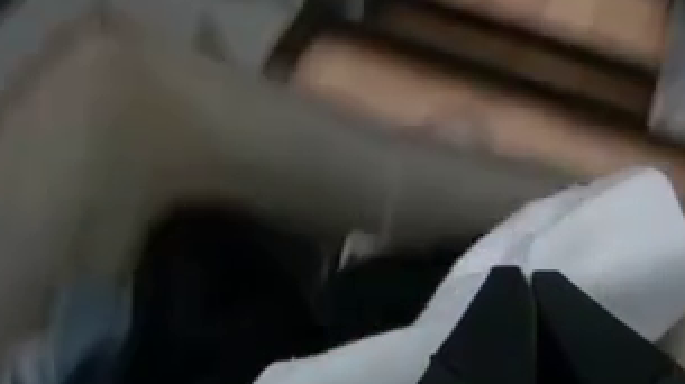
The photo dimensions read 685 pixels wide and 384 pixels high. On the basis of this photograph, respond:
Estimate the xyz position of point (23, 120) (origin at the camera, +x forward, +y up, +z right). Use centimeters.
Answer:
(31.9, 2.9, -12.6)

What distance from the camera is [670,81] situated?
58.5 centimetres

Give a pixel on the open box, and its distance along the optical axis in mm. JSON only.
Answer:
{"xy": [21, 194], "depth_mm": 328}

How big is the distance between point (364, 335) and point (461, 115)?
0.319 meters

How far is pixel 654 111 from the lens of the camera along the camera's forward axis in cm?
56.8

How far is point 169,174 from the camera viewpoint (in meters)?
0.382

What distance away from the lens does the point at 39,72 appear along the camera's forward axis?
1.067 feet

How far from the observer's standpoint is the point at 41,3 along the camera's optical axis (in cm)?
188.2

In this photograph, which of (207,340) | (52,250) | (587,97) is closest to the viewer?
(207,340)

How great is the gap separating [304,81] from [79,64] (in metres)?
0.272

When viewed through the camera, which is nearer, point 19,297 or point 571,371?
point 571,371

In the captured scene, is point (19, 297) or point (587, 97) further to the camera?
point (587, 97)

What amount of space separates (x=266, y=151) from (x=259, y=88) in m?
0.033

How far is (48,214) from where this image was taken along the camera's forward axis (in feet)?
1.141

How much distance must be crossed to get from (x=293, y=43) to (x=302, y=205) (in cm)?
29.2

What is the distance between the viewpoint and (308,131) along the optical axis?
0.330 m

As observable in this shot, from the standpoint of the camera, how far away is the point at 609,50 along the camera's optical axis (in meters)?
0.622

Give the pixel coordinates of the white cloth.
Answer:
[596, 272]

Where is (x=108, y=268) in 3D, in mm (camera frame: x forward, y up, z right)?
(387, -38, -113)
